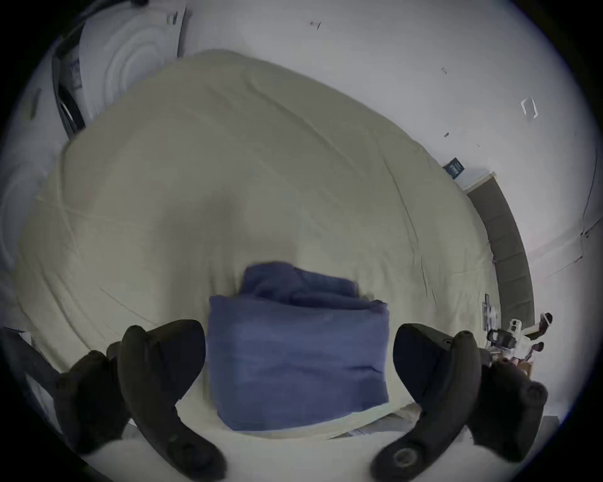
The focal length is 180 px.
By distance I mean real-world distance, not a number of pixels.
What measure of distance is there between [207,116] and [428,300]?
1.997 ft

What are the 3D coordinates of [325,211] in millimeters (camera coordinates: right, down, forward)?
(39, -49, 283)

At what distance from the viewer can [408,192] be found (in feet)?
1.457

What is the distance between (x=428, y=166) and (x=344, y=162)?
2.143ft

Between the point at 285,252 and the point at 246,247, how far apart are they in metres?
0.051

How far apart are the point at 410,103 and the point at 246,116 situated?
0.929 m

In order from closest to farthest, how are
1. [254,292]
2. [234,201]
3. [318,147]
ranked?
[254,292] → [234,201] → [318,147]

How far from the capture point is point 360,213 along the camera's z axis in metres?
0.315

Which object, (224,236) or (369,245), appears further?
(369,245)

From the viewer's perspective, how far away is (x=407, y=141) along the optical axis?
685 mm

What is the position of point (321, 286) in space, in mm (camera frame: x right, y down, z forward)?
(27, 61, 236)

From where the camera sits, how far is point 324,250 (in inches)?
10.14

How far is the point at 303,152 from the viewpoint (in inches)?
12.46

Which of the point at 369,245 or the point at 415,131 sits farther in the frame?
the point at 415,131

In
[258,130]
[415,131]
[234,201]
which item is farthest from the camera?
[415,131]

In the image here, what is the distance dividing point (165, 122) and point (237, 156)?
0.596 ft

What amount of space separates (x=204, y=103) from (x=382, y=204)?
0.455 meters

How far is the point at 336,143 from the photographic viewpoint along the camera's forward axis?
377 mm

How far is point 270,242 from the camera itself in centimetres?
23.0

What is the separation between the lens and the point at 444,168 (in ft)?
3.183

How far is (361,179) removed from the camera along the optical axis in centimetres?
35.8

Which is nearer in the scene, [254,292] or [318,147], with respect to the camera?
[254,292]

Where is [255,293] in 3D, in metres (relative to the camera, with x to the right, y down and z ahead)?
(-0.053, 0.060, 0.195)
